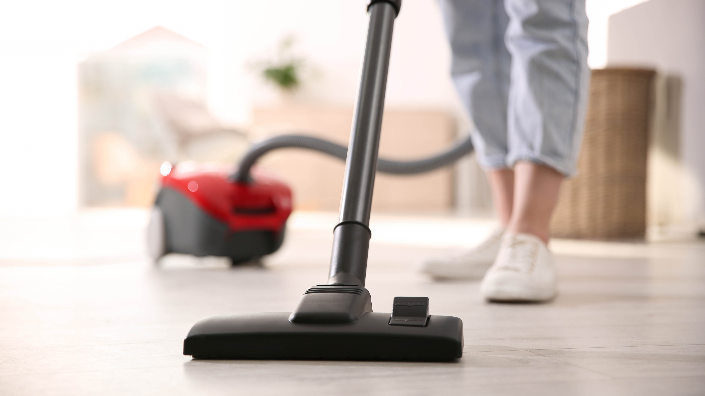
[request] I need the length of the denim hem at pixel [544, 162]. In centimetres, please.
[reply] About 12.7 centimetres
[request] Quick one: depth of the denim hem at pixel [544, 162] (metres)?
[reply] About 1.790 metres
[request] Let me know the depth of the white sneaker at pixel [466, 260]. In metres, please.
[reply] About 2.028 metres
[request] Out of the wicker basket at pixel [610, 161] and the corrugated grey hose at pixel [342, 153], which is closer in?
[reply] The corrugated grey hose
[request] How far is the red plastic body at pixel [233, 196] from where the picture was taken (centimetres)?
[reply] About 224.2 centimetres
